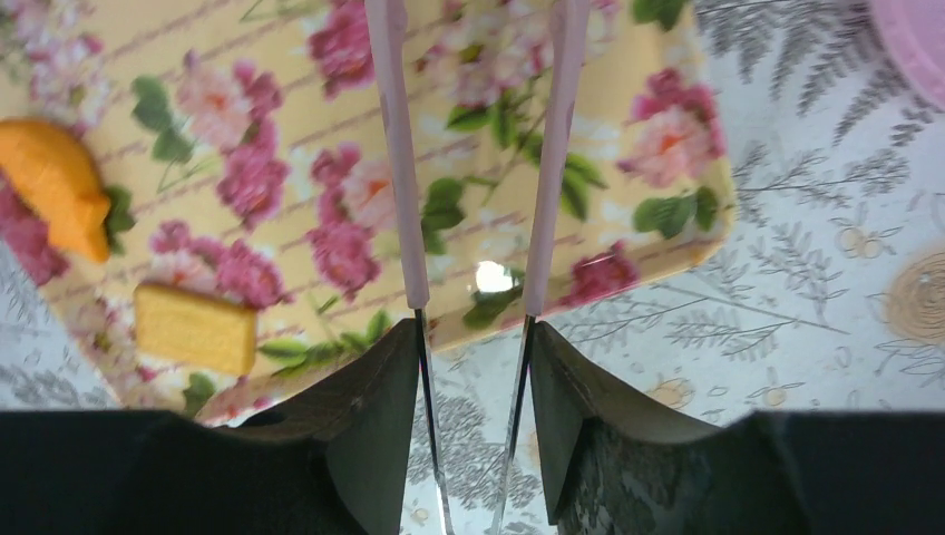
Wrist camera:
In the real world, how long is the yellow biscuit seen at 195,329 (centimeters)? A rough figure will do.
6

